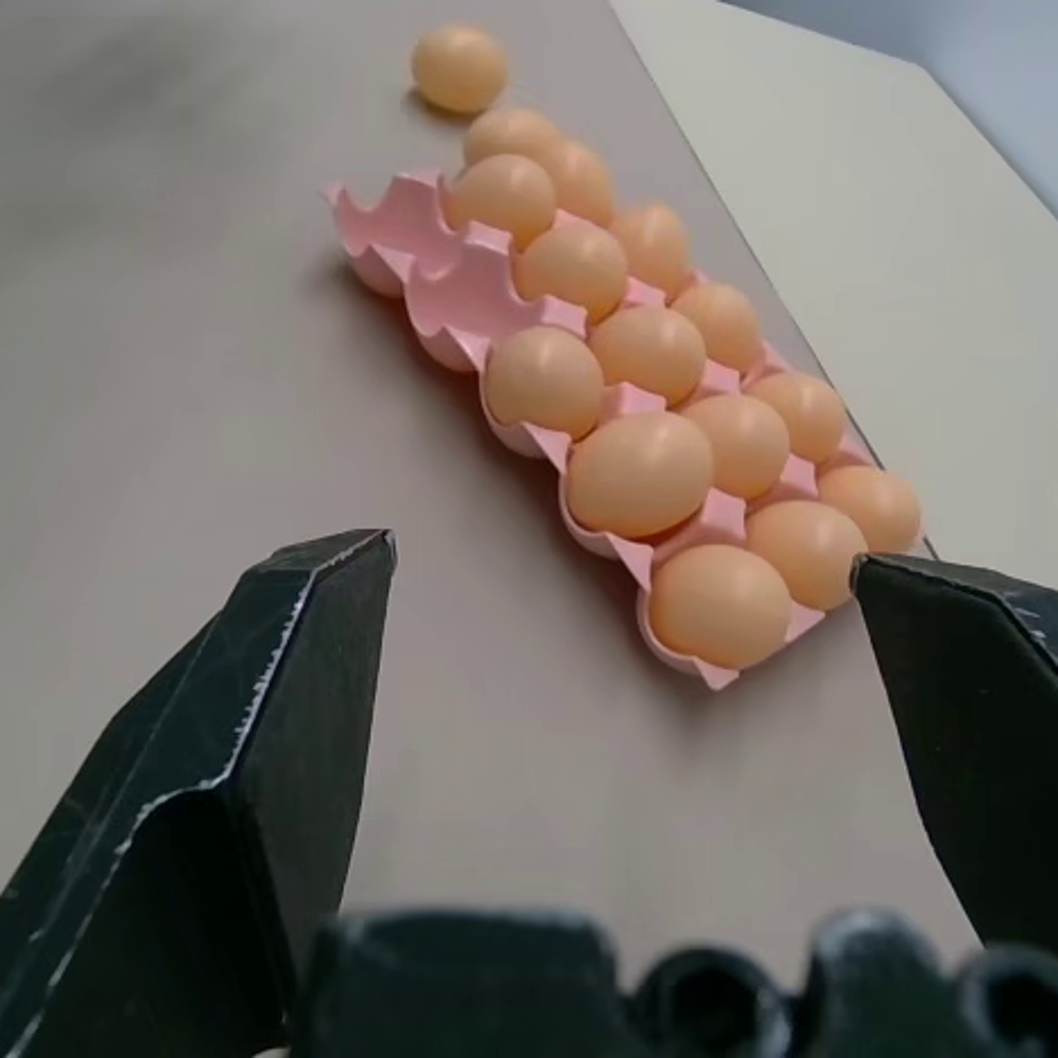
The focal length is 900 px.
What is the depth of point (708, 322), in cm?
33.7
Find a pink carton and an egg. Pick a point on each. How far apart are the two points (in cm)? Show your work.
Pink carton: at (448, 272), depth ~ 32.3 cm
Egg: at (720, 606), depth ~ 25.5 cm
Offset in the image plane ~ 14.3 cm
Depth offset = 32.3 - 25.5 = 6.8 cm
Distance = sqrt(offset in the image plane**2 + depth offset**2) = sqrt(14.3**2 + 6.8**2) = 15.8 cm
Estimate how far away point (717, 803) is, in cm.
24.8
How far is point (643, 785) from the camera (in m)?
0.242
